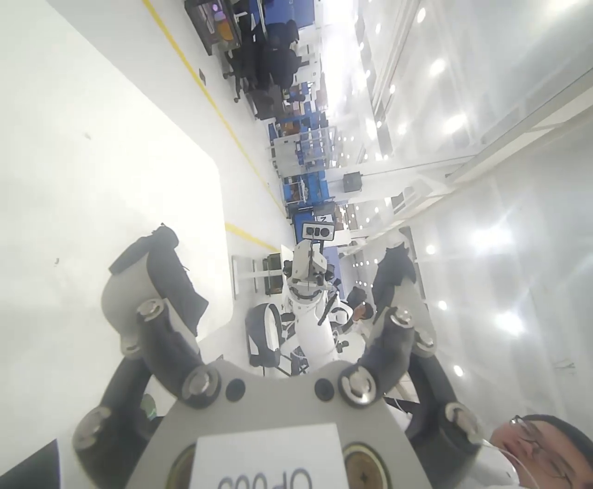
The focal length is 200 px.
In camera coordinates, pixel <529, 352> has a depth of 321.8 cm.
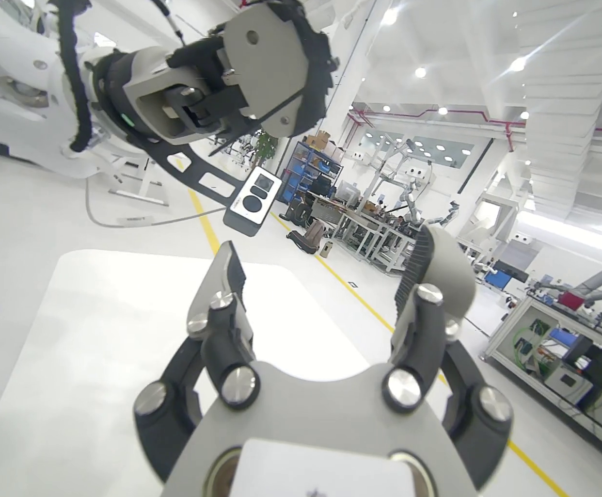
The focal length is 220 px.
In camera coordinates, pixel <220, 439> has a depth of 5.2 cm.
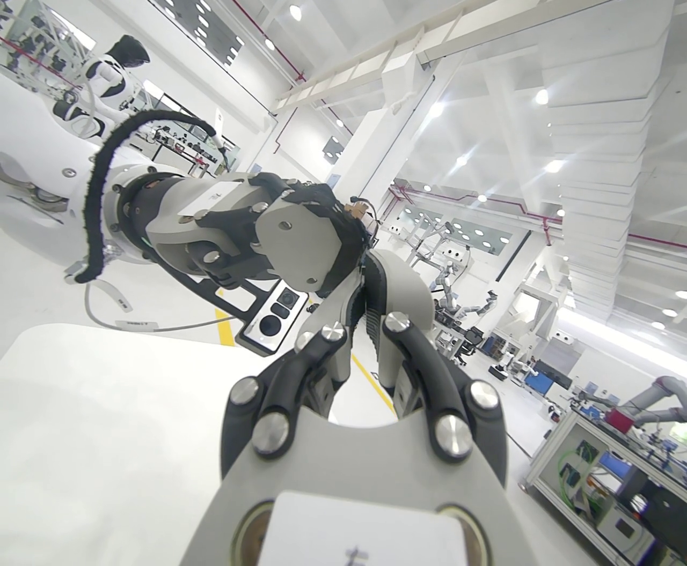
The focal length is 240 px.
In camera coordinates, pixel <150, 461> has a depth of 34.4 cm.
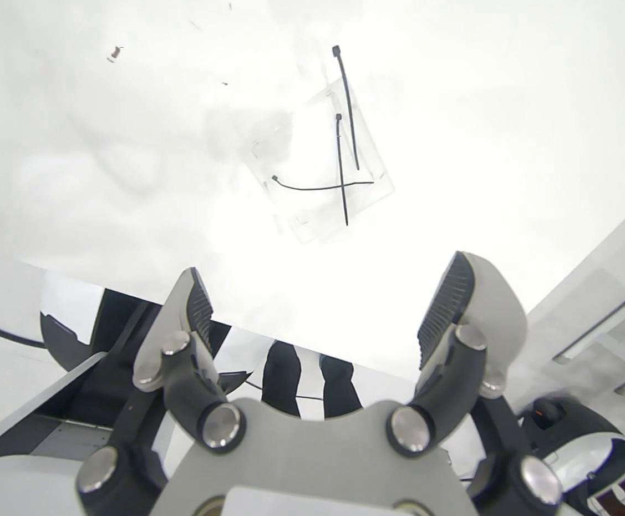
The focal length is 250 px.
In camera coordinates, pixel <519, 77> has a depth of 20.6 cm.
